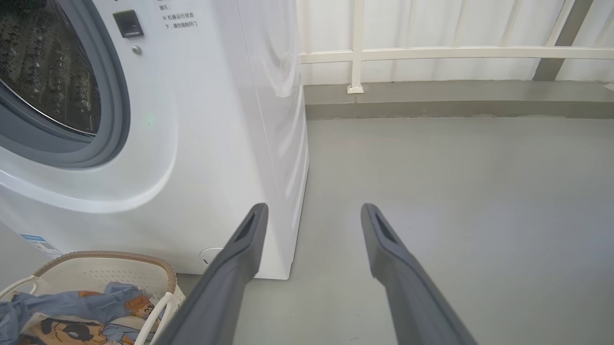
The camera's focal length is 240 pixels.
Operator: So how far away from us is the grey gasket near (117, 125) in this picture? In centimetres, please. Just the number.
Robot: 27.4
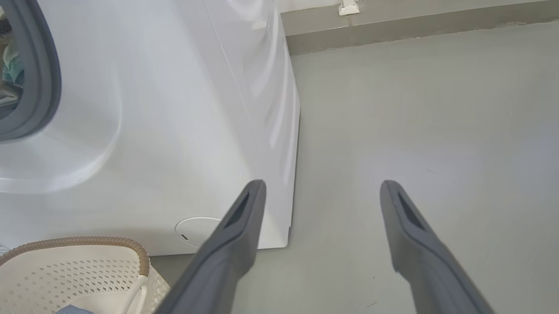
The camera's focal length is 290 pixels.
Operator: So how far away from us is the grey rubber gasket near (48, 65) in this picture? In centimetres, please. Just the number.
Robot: 28.5
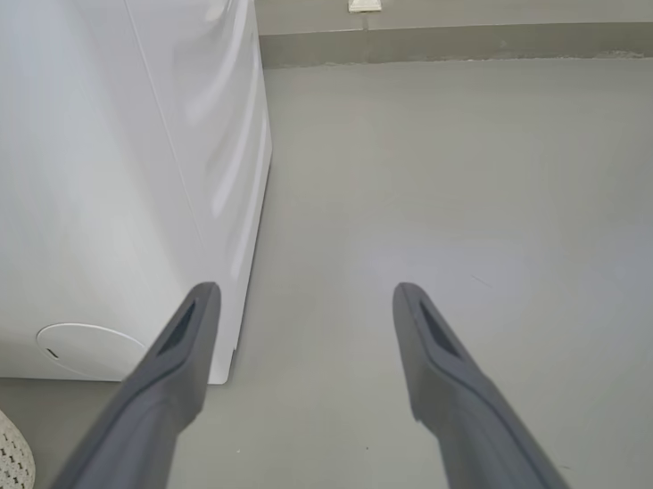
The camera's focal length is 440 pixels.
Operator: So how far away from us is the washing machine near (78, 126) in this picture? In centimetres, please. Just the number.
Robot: 20.3
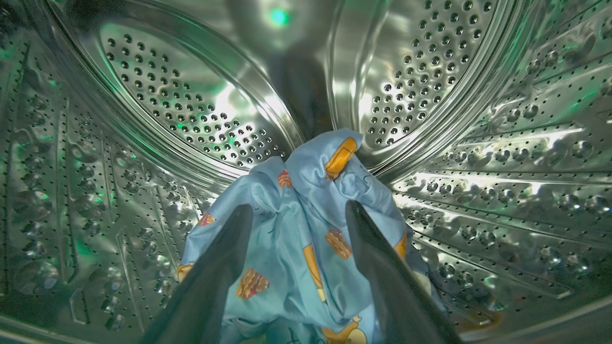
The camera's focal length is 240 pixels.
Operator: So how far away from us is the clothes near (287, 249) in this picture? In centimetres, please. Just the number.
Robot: 12.4
